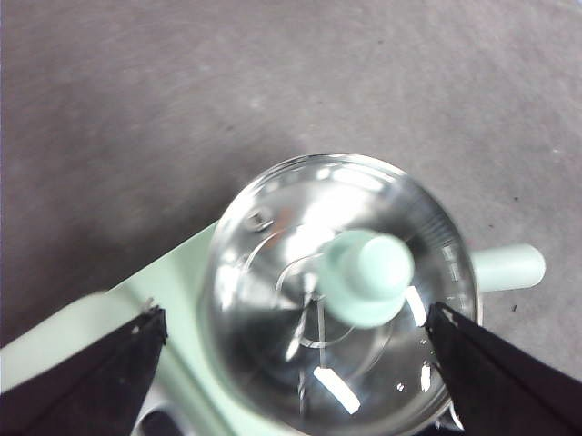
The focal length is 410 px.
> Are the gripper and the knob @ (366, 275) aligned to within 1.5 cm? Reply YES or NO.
NO.
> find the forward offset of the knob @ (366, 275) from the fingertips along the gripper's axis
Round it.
6 cm.
